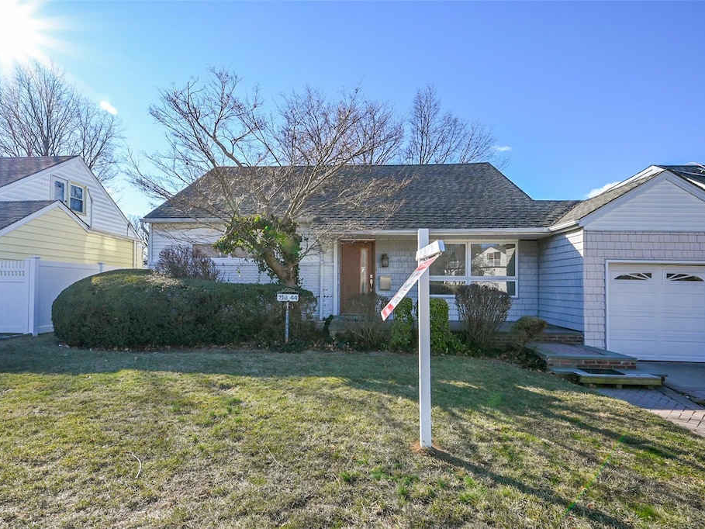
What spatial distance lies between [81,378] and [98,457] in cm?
292

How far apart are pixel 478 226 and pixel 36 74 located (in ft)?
93.1

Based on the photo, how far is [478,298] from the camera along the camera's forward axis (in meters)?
7.82

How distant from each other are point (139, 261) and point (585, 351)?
1938cm

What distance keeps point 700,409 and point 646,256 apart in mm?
4265

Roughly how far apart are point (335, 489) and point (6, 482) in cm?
232

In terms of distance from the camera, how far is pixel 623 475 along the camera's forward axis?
2.89m

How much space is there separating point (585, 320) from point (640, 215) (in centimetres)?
268

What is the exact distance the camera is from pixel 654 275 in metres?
8.24

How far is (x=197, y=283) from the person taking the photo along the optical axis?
8037 millimetres

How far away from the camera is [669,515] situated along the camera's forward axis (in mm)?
2394

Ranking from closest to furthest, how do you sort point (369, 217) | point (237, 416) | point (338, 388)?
point (237, 416) < point (338, 388) < point (369, 217)

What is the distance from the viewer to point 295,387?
202 inches

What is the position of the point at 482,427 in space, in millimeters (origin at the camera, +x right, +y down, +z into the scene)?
(1350, 1682, 3827)

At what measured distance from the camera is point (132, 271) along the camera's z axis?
29.7 ft

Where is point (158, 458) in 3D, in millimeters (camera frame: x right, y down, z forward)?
(-1569, 1573, 3141)

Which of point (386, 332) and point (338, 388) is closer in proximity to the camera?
point (338, 388)

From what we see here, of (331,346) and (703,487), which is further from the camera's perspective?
(331,346)

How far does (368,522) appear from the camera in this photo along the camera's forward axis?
7.68 feet

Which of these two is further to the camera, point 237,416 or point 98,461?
point 237,416

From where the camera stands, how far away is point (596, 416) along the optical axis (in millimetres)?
4287

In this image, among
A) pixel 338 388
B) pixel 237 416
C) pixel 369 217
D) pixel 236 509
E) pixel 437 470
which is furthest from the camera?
pixel 369 217

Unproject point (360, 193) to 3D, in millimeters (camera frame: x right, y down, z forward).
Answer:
(225, -1880, 9968)
